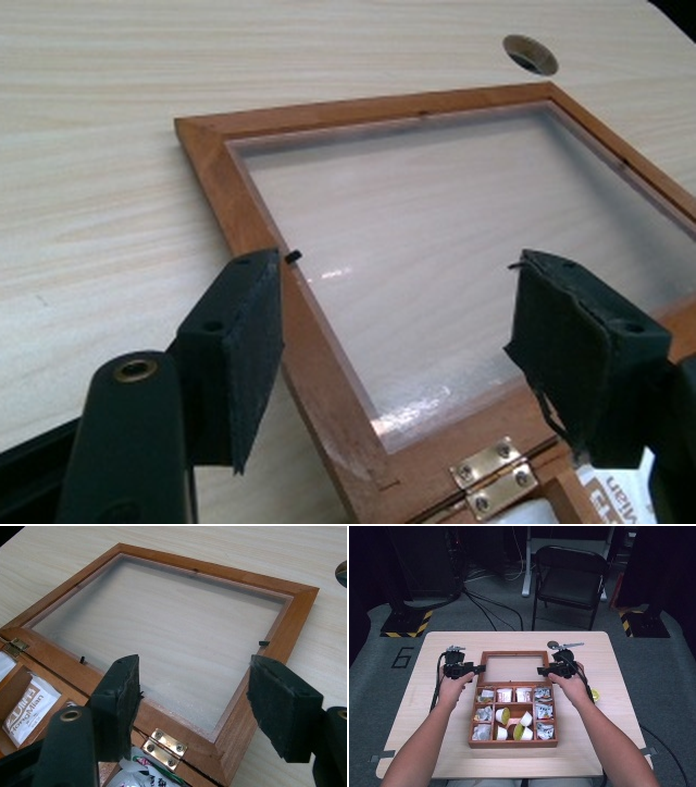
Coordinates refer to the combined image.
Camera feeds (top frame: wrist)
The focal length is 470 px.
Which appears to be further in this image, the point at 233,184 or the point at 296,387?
the point at 233,184

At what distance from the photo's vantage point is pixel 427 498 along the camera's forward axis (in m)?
0.132

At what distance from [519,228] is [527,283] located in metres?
0.186

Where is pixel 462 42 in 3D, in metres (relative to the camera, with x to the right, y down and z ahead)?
(0.087, -0.167, 0.356)

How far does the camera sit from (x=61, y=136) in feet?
0.718

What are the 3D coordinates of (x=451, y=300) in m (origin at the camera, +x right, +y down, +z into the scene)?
(0.051, 0.019, 0.229)

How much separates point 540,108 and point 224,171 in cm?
21.9

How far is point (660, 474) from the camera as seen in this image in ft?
0.219

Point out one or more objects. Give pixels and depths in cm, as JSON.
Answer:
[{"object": "lid", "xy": [229, 142], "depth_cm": 22.3}]

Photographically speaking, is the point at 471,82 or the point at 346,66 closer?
the point at 346,66

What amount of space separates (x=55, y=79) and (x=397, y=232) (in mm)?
185

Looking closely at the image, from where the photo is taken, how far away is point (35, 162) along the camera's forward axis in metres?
0.208

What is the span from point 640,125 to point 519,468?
13.19 inches

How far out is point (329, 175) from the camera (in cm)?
25.0

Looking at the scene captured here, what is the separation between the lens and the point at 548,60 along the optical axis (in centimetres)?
38.0

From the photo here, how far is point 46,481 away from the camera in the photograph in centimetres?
6.2

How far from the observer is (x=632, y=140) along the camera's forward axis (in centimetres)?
35.0
